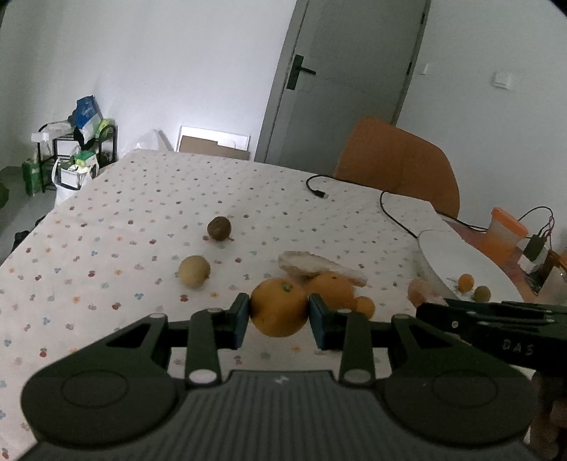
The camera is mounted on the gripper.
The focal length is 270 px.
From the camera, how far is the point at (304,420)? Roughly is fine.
4 centimeters
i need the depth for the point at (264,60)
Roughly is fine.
132 centimeters
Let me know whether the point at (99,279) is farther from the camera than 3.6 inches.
yes
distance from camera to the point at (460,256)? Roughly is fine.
35 centimeters
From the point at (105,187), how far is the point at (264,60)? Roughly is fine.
143 centimeters
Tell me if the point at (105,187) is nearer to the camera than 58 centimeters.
yes
